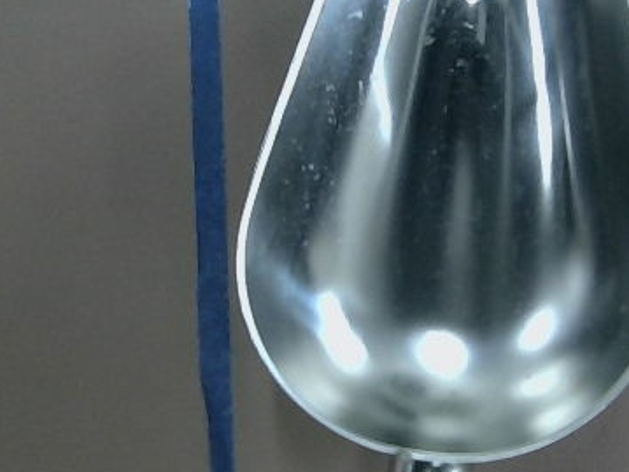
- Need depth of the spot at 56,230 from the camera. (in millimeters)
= 256
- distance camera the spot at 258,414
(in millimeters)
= 235
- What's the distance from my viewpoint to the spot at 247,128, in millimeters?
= 243
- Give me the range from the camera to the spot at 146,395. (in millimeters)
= 244
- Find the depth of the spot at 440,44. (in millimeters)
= 219
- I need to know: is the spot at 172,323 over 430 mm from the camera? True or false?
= False
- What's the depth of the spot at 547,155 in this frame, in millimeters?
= 210
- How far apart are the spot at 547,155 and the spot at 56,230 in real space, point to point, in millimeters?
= 149
